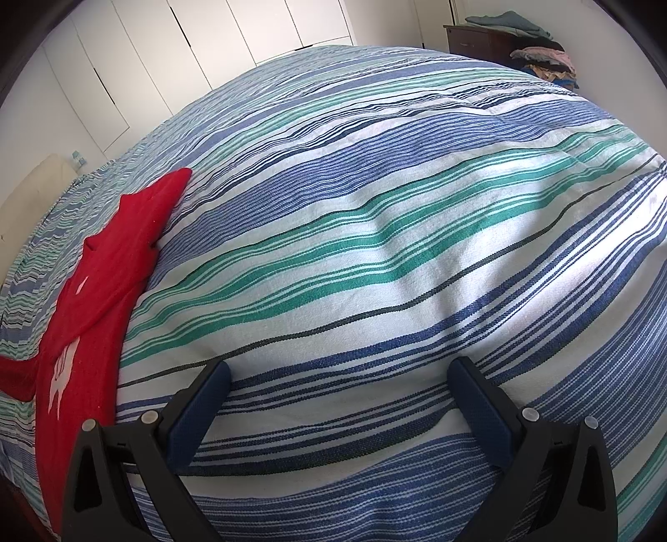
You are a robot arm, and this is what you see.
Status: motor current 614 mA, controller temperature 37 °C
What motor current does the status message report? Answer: 614 mA
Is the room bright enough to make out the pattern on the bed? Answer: Yes, the light is soft and even enough to see the pattern clearly.
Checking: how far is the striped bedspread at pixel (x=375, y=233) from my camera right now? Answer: 12.1 centimeters
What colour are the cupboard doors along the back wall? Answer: White
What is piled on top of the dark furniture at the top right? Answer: Folded clothes or fabric
